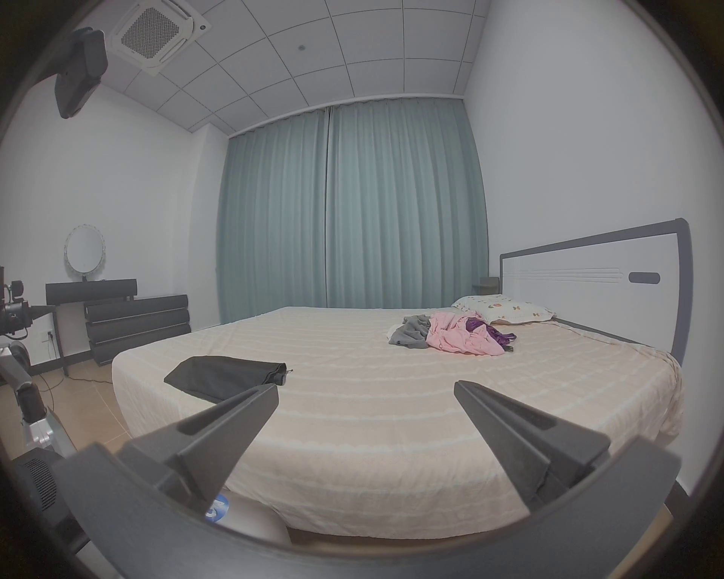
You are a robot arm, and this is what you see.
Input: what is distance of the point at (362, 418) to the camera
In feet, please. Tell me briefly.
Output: Somewhere near 1 foot.
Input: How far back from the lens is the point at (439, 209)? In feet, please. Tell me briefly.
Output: It's 6 feet away.
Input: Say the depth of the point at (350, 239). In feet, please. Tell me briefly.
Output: The camera is 6 feet from the point at (350, 239).
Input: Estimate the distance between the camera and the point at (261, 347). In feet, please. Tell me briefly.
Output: About 2 feet.
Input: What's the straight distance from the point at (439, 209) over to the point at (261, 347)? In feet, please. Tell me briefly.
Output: Close to 6 feet.
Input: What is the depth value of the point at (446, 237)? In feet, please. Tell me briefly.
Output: Maybe 6 feet.
